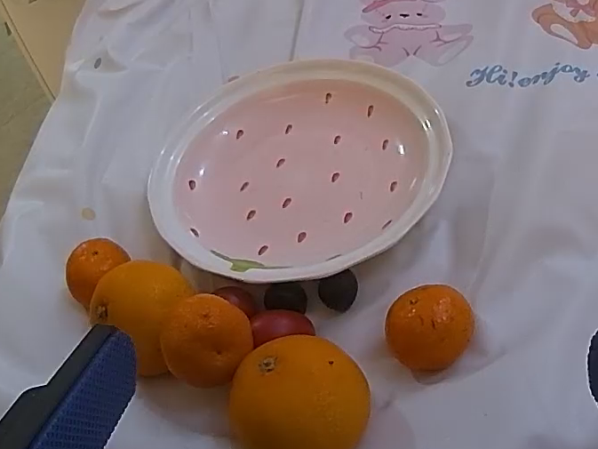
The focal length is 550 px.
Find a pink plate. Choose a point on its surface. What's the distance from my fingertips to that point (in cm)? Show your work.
Where the fingertips would meet: pixel (368, 323), depth ~ 12.9 cm
Pink plate: pixel (298, 172), depth ~ 37.7 cm
Ahead = object depth - fingertip depth = 37.7 - 12.9 = 24.8 cm
Right of the fingertips ~ -4.6 cm
Down from the fingertips ~ -3.6 cm
Distance = sqrt(ahead**2 + right**2 + down**2) = sqrt(24.8**2 + (-4.6)**2 + (-3.6)**2) = 25.5 cm
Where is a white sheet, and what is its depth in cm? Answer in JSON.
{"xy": [564, 204], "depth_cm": 31.3}
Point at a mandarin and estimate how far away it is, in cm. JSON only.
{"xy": [206, 339], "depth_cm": 23.5}
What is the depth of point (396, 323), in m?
0.256
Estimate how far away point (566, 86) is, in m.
0.384
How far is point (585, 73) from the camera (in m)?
0.394
